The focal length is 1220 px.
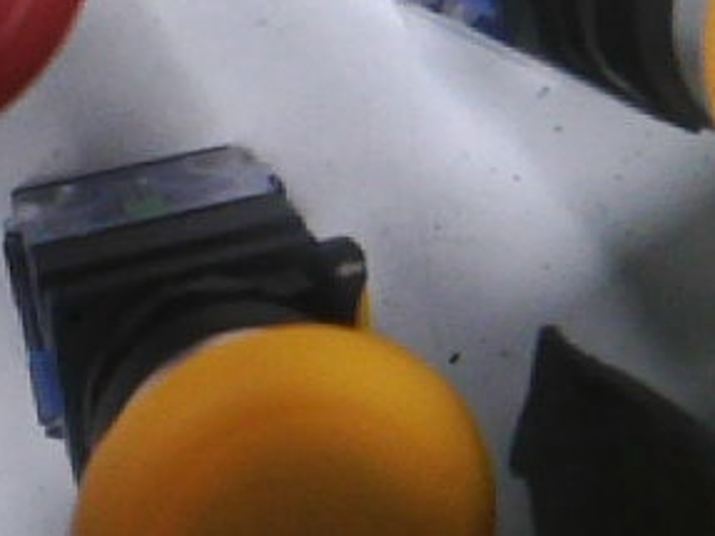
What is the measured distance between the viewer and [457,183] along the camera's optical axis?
0.190 meters

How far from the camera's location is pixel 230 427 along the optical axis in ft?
0.340

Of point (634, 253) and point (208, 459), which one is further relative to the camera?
point (634, 253)

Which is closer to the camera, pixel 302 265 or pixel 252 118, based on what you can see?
pixel 302 265

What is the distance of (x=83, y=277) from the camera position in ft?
0.455

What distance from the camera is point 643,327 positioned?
8.21 inches

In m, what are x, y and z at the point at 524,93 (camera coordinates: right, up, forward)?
(0.025, 0.027, 0.189)

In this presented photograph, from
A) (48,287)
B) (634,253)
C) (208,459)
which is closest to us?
(208,459)

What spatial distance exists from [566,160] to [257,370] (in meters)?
0.102

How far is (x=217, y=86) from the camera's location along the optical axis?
17.1 cm

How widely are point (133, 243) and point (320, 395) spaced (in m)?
0.043

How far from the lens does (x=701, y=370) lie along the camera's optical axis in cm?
21.4

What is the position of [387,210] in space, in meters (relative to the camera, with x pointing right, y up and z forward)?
(0.004, 0.009, 0.187)

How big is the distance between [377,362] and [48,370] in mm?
52

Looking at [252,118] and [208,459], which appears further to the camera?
[252,118]

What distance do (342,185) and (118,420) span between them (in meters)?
0.082

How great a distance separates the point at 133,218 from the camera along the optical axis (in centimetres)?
14.3

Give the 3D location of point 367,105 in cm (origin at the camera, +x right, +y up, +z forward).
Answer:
(0.2, 2.4, 18.1)

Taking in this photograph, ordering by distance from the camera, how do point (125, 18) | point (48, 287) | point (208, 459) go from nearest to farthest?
point (208, 459) → point (48, 287) → point (125, 18)

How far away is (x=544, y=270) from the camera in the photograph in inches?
7.85

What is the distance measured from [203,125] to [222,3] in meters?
0.018

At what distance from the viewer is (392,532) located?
11.1 cm
